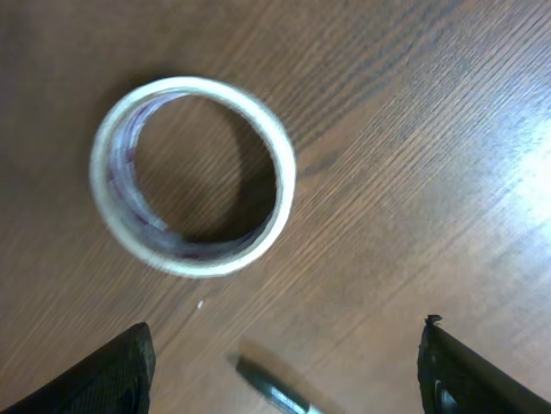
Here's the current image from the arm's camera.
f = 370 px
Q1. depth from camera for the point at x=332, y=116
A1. 17.5 centimeters.

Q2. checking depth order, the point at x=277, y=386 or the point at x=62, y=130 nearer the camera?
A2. The point at x=62, y=130.

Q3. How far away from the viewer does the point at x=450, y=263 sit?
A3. 19.3 centimeters.

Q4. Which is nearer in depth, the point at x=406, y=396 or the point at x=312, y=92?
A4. The point at x=312, y=92.

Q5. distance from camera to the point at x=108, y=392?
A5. 7.3 centimeters.

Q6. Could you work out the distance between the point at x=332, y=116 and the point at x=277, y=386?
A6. 16.1 centimeters.

